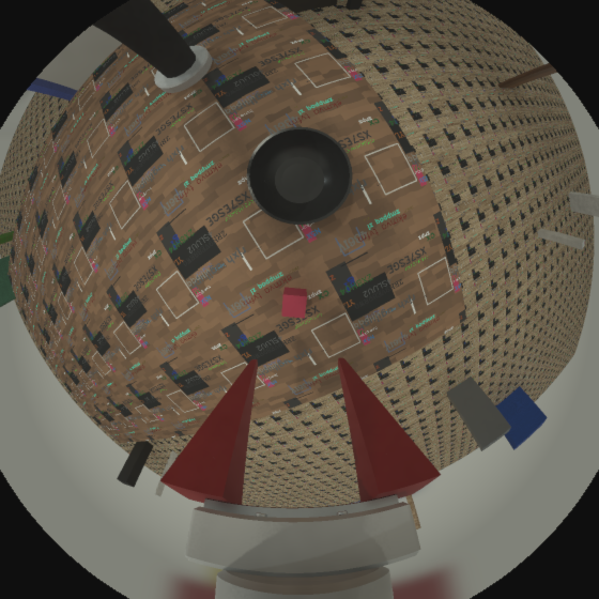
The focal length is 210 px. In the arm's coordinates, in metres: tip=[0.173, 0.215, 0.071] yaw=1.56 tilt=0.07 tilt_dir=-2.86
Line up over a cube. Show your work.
Cube: at (294, 303)
Spot straight below the gripper: (298, 309)
Offset right in the picture ≈ -0.005 m
Offset up in the picture ≈ 0.008 m
Picture right, in the arm's axes = (cos(yaw), sin(yaw)) = (cos(1.56), sin(1.56)) = (0.011, 1.000)
Picture up, in the arm's axes = (-sin(yaw), cos(yaw)) = (-1.000, 0.011)
Move = offset right × picture right + offset up × picture up = -0.005 × (0.011, 1.000) + 0.008 × (-1.000, 0.011) = (-0.008, -0.005) m
Goal = tip + move = (0.173, 0.215) + (-0.008, -0.005) = (0.165, 0.210) m
Distance to move = √((-0.008)² + (-0.005)²) = 0.009 m
Lined up before moving (within 0.02 m)? 0.009 < 0.02, so yes
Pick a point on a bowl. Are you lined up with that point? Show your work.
Bowl: at (300, 175)
Spot straight below the gripper: (298, 309)
Offset right in the picture ≈ 0.003 m
Offset up in the picture ≈ 0.160 m
Picture right, in the arm's axes = (cos(yaw), sin(yaw)) = (cos(1.56), sin(1.56)) = (0.011, 1.000)
Picture up, in the arm's axes = (-sin(yaw), cos(yaw)) = (-1.000, 0.011)
Move = offset right × picture right + offset up × picture up = 0.003 × (0.011, 1.000) + 0.160 × (-1.000, 0.011) = (-0.160, 0.005) m
Goal = tip + move = (0.173, 0.215) + (-0.160, 0.005) = (0.013, 0.220) m
Distance to move = √((-0.160)² + 0.005²) = 0.160 m
Lined up (within 0.02 m)? 0.160 ≥ 0.02, so no
